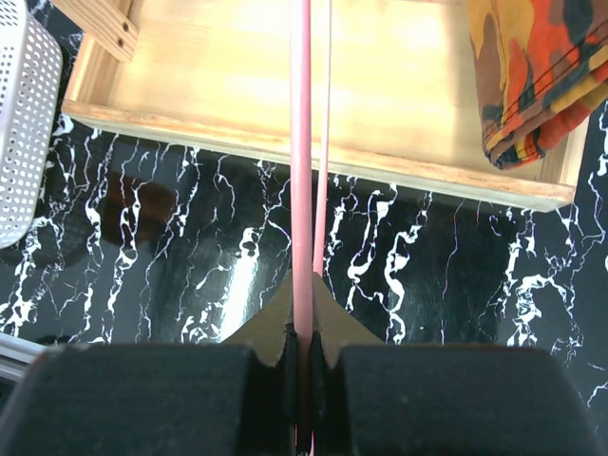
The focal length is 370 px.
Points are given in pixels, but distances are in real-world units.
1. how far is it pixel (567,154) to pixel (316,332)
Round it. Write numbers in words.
Fourteen inches
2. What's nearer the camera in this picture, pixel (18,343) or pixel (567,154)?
Pixel (567,154)
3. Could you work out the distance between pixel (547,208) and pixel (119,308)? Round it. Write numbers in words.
Twenty inches
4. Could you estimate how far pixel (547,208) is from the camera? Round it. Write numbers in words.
Fifteen inches
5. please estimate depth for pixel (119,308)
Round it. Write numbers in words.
Eighteen inches
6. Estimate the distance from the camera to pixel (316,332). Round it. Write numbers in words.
Three inches
